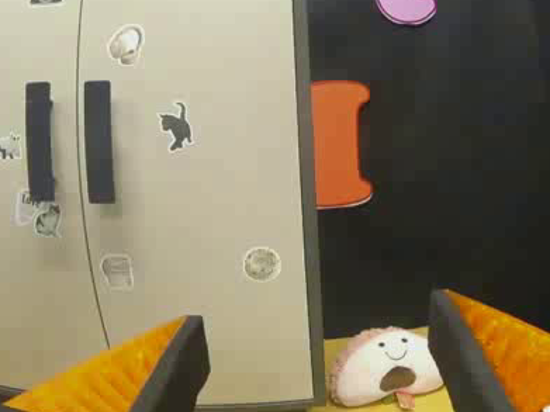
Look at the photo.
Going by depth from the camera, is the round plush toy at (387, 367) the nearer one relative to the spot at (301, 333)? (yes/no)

no

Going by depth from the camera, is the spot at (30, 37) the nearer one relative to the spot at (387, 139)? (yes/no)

yes

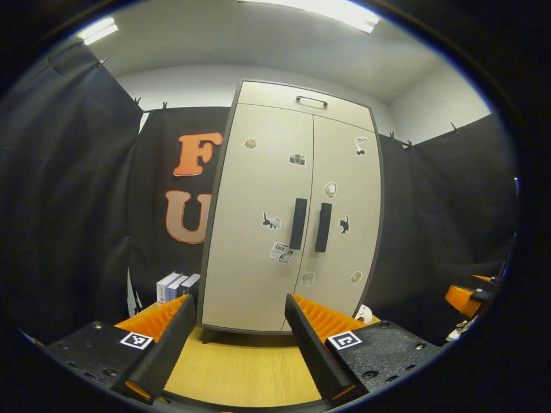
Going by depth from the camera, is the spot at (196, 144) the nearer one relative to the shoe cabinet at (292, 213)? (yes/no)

no

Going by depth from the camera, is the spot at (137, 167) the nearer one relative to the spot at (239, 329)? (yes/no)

no

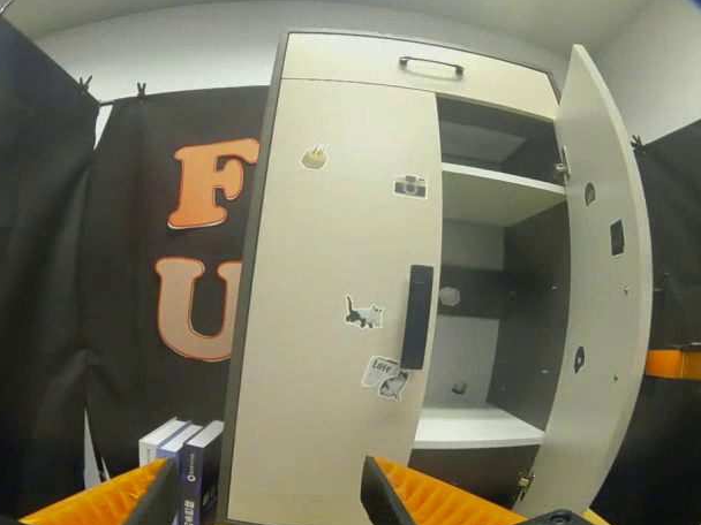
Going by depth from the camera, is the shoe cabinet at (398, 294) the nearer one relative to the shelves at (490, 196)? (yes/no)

yes

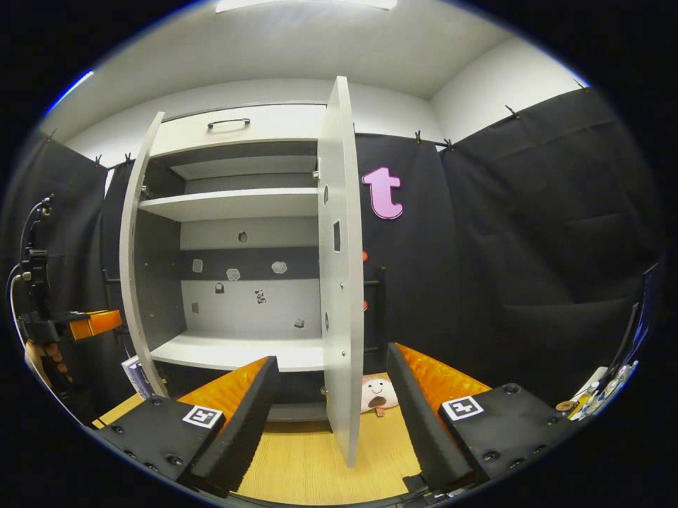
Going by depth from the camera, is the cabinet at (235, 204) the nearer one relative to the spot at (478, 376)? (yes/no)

yes

